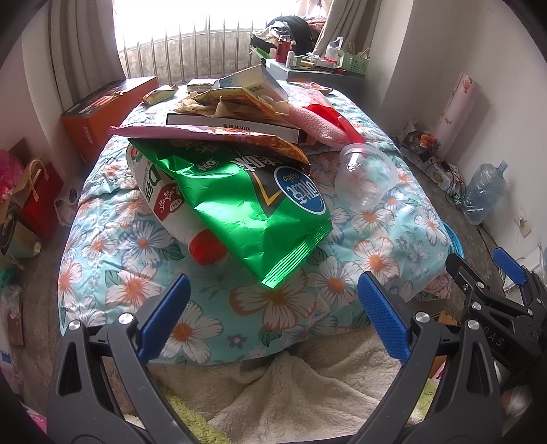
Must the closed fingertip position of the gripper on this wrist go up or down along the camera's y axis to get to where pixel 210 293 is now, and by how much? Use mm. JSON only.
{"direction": "down", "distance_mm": 35}

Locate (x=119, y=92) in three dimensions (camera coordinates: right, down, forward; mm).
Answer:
(-715, -571, 632)

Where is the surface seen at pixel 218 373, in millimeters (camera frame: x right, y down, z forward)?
(-57, 158, 162)

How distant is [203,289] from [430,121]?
1918 mm

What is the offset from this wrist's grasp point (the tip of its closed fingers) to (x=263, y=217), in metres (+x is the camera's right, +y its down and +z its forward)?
(-0.007, -0.035, 0.012)

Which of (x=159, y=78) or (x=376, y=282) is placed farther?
(x=159, y=78)

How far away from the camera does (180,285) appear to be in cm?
9.7

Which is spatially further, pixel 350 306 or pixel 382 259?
pixel 382 259

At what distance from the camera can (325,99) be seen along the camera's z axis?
0.313m

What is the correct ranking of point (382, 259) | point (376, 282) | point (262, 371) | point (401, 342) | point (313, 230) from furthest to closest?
point (382, 259)
point (262, 371)
point (313, 230)
point (376, 282)
point (401, 342)

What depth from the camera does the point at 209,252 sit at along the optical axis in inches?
7.14

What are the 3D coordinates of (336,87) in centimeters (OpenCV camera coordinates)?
(37.4, -79.2, 106.5)

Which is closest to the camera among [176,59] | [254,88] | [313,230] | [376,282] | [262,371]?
[376,282]

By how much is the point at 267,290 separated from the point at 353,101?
1.431 metres

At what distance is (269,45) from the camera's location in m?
1.285

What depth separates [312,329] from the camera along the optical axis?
19.8cm

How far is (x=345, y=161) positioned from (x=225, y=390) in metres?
0.297

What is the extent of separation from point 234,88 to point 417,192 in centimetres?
32.3

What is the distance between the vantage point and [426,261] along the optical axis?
0.741 feet

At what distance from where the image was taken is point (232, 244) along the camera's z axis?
122mm

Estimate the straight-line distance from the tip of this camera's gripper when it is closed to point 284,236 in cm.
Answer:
2.5

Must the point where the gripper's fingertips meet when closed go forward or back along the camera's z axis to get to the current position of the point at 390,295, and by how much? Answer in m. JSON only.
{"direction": "back", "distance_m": 0.047}

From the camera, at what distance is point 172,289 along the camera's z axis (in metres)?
0.090

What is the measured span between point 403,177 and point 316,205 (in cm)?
24.5

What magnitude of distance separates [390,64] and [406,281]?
139.3 centimetres

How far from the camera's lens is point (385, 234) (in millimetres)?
240

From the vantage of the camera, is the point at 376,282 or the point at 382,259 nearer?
the point at 376,282
